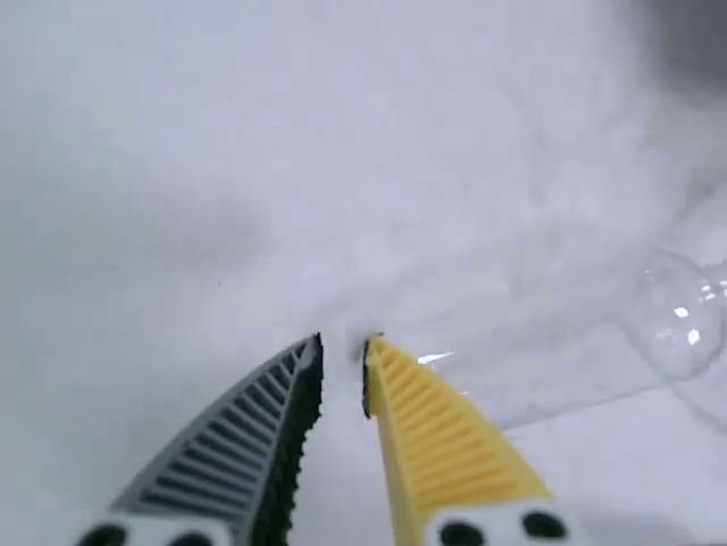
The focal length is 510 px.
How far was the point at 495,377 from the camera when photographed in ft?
0.616

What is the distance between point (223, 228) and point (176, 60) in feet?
0.164

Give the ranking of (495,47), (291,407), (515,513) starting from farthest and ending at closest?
(495,47), (291,407), (515,513)

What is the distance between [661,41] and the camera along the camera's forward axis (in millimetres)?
142

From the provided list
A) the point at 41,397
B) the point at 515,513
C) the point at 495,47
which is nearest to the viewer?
the point at 515,513

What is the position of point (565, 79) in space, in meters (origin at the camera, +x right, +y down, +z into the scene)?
(0.057, -0.055, 0.146)

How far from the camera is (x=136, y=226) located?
16.5 centimetres

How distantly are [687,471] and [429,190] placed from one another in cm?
15.6

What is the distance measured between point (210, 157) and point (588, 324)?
0.450 ft

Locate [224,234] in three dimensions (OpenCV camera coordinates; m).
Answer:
(-0.045, -0.013, 0.166)

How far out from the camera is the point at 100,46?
0.141m

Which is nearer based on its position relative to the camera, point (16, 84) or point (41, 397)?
point (16, 84)

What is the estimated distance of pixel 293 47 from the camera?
0.142 m

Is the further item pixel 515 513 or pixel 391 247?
pixel 391 247

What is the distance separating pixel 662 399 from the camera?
19.1 cm

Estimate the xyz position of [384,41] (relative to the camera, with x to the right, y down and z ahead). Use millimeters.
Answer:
(5, -64, 142)

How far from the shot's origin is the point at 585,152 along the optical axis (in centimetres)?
15.5

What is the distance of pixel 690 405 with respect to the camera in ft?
0.629

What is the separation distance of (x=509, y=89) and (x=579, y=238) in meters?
0.053

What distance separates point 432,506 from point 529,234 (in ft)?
0.348

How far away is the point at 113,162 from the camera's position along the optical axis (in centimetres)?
15.6

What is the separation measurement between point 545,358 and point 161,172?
144 mm

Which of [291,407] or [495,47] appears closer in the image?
[291,407]
